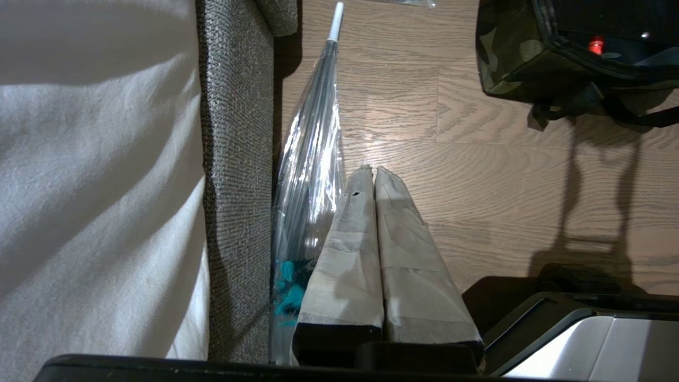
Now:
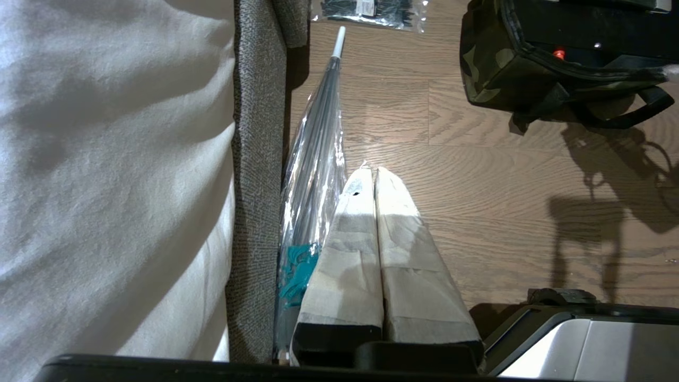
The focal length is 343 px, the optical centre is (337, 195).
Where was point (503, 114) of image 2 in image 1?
[521, 106]
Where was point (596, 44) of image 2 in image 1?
[643, 34]
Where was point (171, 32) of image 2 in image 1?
[84, 130]
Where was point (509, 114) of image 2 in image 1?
[528, 107]
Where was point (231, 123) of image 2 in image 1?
[199, 180]
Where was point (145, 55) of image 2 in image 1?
[36, 195]
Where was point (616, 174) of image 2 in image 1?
[644, 175]
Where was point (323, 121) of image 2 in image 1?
[318, 118]
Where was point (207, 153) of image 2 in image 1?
[164, 246]
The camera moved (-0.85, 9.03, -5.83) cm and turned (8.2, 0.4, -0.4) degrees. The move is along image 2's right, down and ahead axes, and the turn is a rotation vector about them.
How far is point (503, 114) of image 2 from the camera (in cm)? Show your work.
In image 1: (521, 106)
Lens distortion: small
Without the rotation = (521, 106) rotated by (-8.2, -0.4, 0.4) degrees = (514, 158)
Shift in y = 158 − 114 = 44 px
Pixels from centre = 158 − 195 = -37 px
Depth = (focal length × move down − pixels from centre × move ahead) / shift = (343 × 9.03 − (-37) × (-5.83)) / 44 = (3097.29 − 215.71) / 44 = 2881.58 / 44 = 65.5 cm
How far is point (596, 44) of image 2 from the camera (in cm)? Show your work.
In image 1: (643, 34)
Lens distortion: small
Without the rotation = (643, 34) rotated by (-8.2, -0.4, 0.4) degrees = (624, 93)
Shift in y = 93 − 44 = 49 px
Pixels from centre = 93 − 195 = -102 px
Depth = (focal length × move down − pixels from centre × move ahead) / shift = (343 × 9.03 − (-102) × (-5.83)) / 49 = (3097.29 − 594.66) / 49 = 2502.63 / 49 = 51.1 cm
